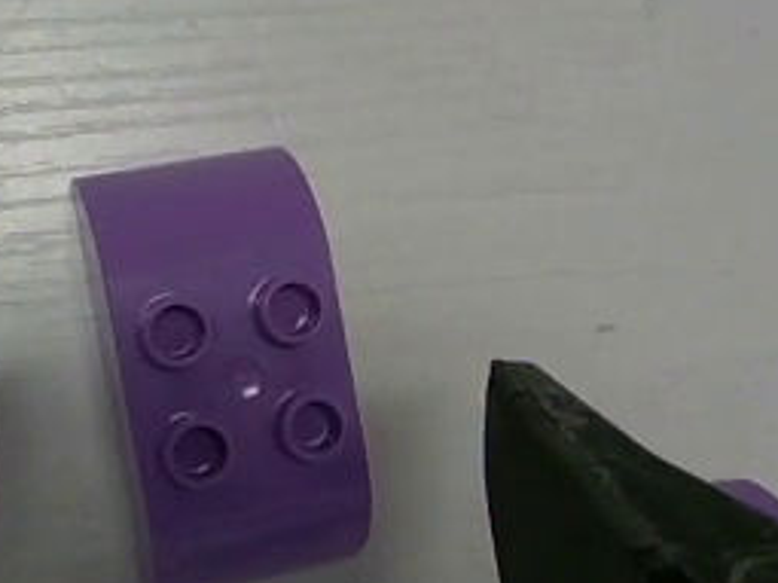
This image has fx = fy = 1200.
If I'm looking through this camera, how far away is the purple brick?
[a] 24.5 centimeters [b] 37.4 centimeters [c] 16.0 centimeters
[c] 16.0 centimeters
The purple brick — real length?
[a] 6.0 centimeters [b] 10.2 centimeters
[a] 6.0 centimeters
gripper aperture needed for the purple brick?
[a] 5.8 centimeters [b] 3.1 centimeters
[b] 3.1 centimeters
